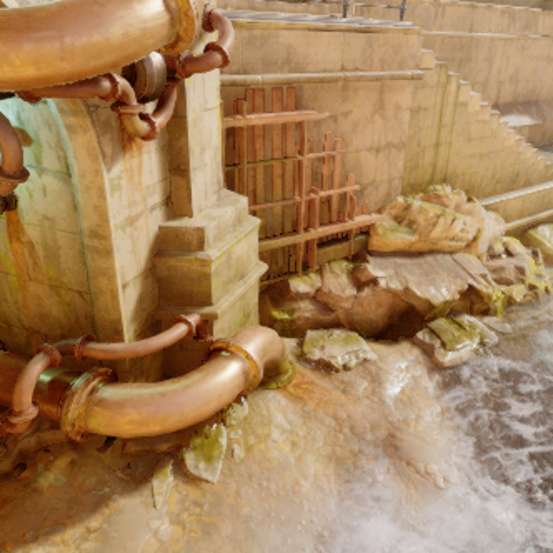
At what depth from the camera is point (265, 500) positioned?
20.7 ft

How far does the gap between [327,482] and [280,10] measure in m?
7.39

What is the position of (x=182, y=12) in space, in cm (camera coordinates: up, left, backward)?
(201, 69, -408)

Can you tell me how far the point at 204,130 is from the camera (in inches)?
242

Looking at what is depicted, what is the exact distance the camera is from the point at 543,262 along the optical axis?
11.2 meters

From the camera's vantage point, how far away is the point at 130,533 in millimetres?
5843

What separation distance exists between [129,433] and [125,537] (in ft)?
3.23

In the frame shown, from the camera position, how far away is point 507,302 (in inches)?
381

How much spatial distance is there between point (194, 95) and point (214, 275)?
6.57 ft

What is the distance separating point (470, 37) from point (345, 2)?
6.33m

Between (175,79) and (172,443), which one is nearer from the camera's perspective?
(175,79)

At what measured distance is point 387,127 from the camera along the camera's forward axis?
8408 mm

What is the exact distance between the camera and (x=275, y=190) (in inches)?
309

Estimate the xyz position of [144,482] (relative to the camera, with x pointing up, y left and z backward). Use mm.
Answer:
(-2175, 1346, -6326)

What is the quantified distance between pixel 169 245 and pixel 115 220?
863mm

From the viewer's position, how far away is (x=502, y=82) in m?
13.3

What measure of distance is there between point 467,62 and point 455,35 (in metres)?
0.98

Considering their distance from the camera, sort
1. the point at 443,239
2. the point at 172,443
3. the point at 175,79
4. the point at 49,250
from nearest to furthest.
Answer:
the point at 175,79 → the point at 49,250 → the point at 172,443 → the point at 443,239

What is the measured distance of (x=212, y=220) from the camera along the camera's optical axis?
6.30m

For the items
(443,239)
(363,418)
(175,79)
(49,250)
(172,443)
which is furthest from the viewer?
(443,239)

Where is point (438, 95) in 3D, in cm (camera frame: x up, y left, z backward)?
(317, -283, -875)

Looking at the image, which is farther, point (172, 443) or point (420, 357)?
point (420, 357)

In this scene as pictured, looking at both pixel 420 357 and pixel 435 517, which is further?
pixel 420 357
